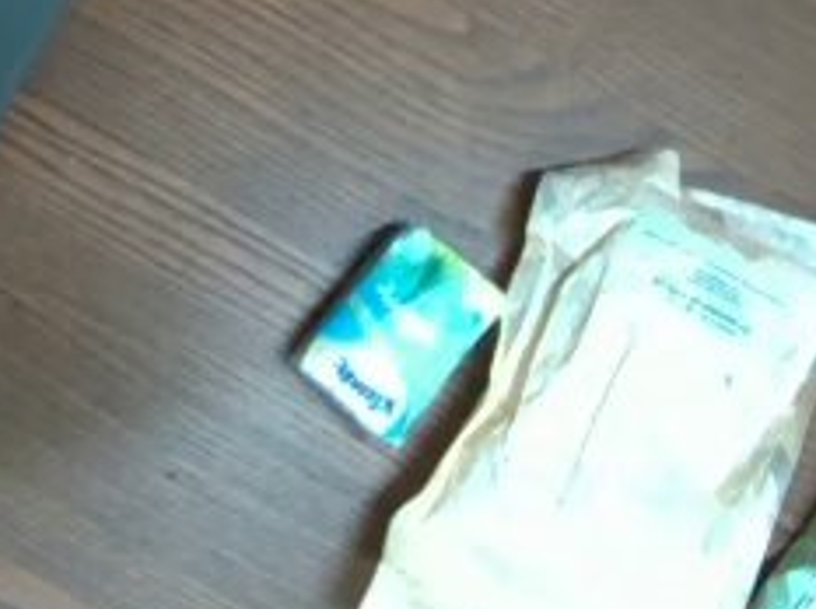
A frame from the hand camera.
Question: If this photo were mirrored horizontally, which would appear on the right, the small teal packet at column 415, row 313 or the beige pouch at column 579, row 540?
Answer: the small teal packet

Question: If a waterline drawn on the image rose steadily from its bottom edge, which of the beige pouch at column 579, row 540 or the small teal packet at column 415, row 313 would it reach first?
Answer: the beige pouch

Question: Would nudging the beige pouch at column 579, row 540 leftward in the camera's view give it more room from the small teal packet at column 415, row 313?
Answer: no

